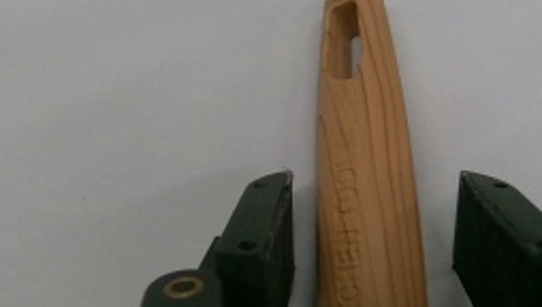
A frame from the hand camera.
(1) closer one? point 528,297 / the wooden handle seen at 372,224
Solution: Going with point 528,297.
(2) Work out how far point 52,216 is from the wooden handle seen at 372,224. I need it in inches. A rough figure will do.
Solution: 3 inches
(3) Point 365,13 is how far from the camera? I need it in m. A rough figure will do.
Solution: Estimated at 0.10 meters.
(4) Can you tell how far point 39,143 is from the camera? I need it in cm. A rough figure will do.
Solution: I'd estimate 12 centimeters.
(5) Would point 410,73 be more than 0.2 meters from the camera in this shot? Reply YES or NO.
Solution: NO.
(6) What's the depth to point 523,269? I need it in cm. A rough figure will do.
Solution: That's 6 centimeters.
